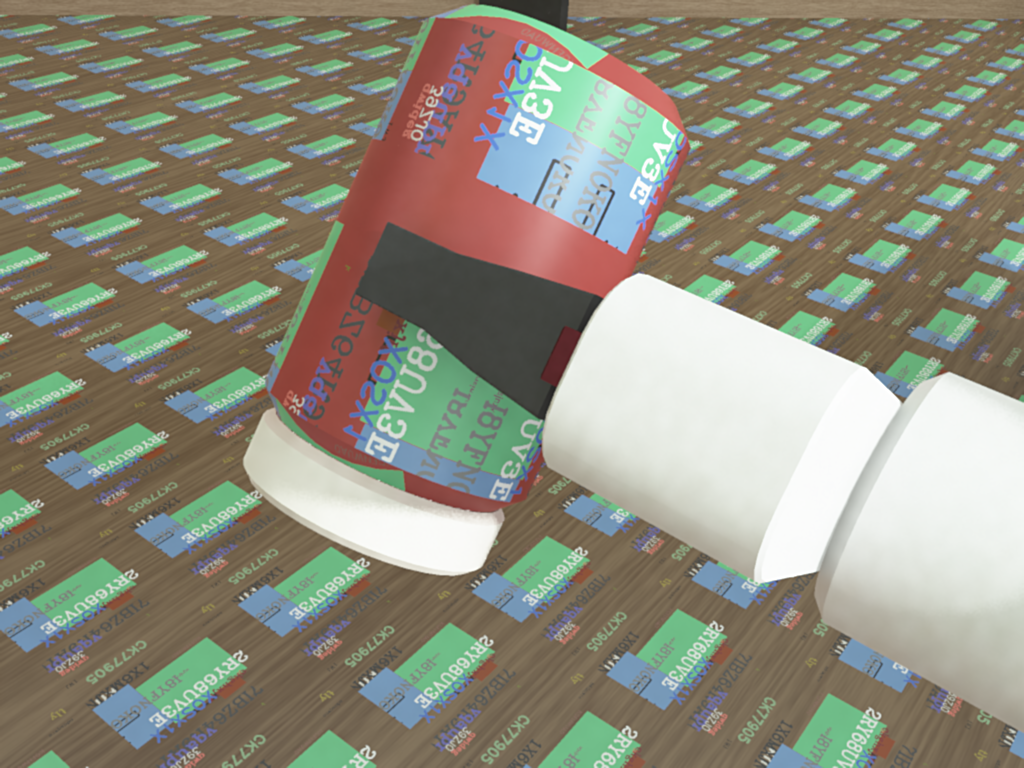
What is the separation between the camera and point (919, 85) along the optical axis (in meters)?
2.823

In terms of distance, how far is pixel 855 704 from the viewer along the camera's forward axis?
1.095m

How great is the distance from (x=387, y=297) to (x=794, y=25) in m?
3.357

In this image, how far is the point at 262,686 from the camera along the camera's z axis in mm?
1069

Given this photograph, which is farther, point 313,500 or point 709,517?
point 313,500

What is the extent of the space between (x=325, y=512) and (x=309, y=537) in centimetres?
107.4

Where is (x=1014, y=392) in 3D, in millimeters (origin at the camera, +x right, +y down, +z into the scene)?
(768, 13, 1605)

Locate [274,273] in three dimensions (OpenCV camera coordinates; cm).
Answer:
(-40.1, -18.6, 177.2)

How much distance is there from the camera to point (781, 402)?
0.134 metres

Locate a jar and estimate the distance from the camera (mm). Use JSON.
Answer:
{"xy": [489, 184], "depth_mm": 201}

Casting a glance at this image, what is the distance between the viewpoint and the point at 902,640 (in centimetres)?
17.1

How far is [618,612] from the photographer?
1182 millimetres

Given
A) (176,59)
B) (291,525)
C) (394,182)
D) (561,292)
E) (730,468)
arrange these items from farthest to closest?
(176,59) → (291,525) → (394,182) → (561,292) → (730,468)

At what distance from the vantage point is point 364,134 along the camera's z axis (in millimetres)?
2305

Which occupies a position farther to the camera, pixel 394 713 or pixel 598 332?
pixel 394 713

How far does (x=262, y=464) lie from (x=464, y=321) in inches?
2.63

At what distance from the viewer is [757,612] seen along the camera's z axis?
3.920ft

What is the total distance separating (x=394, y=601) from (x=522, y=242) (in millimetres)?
1019
